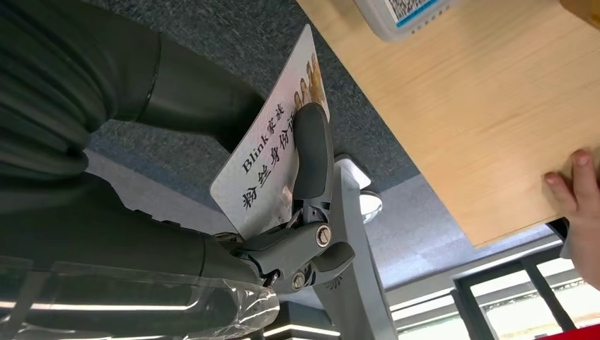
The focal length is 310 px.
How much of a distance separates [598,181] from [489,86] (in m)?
0.251

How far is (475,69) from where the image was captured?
0.755 ft

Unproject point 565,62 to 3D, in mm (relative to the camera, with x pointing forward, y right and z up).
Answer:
(236, 209, 87)

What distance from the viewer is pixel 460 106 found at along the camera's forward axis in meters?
0.257

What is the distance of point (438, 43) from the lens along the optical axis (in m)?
0.210

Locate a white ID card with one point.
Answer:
(264, 160)

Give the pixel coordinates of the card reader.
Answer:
[404,13]

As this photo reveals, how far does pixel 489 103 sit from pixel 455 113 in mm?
29

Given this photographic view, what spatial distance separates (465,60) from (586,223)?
13.22 inches

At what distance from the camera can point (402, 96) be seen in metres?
0.242

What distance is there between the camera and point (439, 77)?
0.232 m

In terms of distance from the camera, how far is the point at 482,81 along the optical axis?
0.786 ft

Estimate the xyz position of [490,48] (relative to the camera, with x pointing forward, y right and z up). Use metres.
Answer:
(0.217, 0.138, 0.090)

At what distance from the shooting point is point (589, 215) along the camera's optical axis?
1.236 ft

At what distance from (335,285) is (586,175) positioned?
919mm

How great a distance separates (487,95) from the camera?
25.1cm
